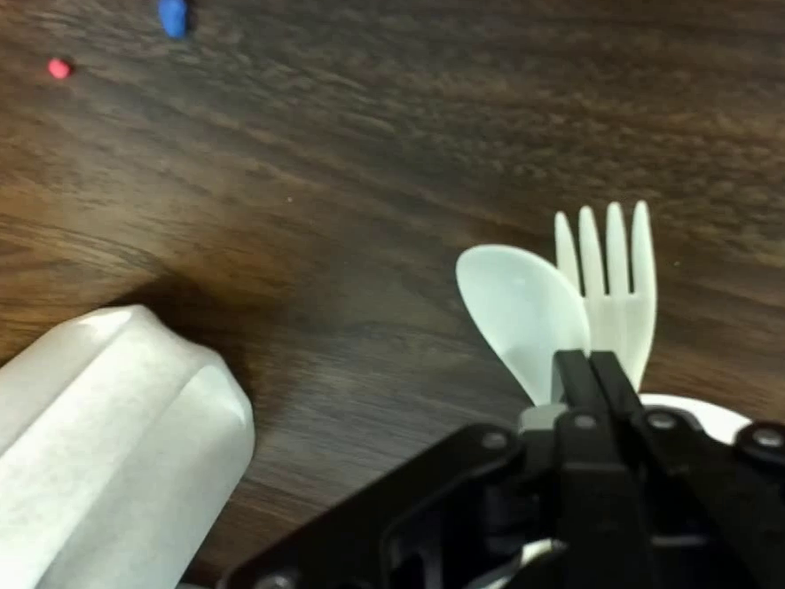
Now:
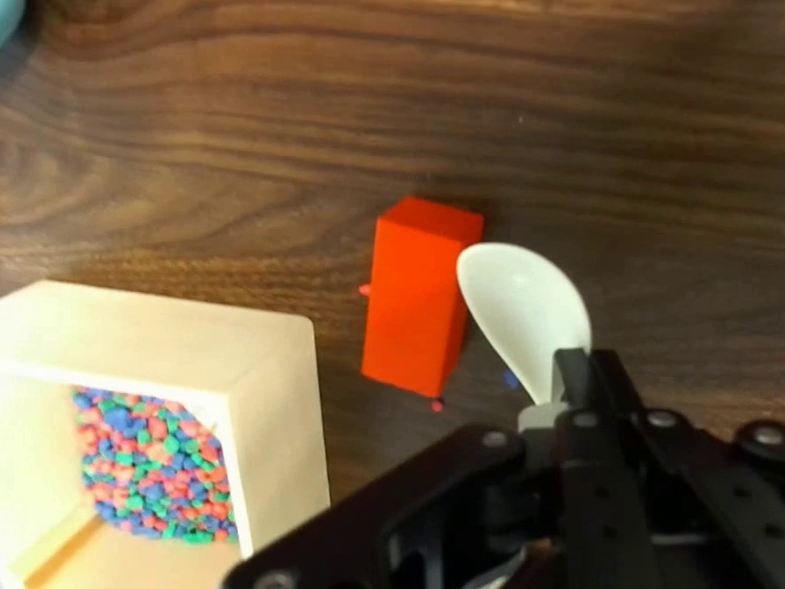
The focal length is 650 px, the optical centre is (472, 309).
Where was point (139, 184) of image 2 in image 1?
out of view
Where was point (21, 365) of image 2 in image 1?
out of view
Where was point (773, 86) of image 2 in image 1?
out of view
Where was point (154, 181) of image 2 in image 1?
out of view
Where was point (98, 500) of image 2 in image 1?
out of view
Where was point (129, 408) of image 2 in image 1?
out of view
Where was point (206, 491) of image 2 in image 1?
out of view
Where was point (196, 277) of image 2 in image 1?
out of view
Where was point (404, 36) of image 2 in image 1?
out of view
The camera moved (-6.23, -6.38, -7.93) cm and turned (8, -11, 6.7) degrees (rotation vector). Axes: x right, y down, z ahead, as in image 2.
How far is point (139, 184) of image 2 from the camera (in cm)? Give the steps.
Match in image 1: out of view, so can't triangulate
Depth by eye ≈ 25.2 cm
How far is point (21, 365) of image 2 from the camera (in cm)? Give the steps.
Match in image 1: out of view, so can't triangulate
Depth by eye ≈ 22.3 cm
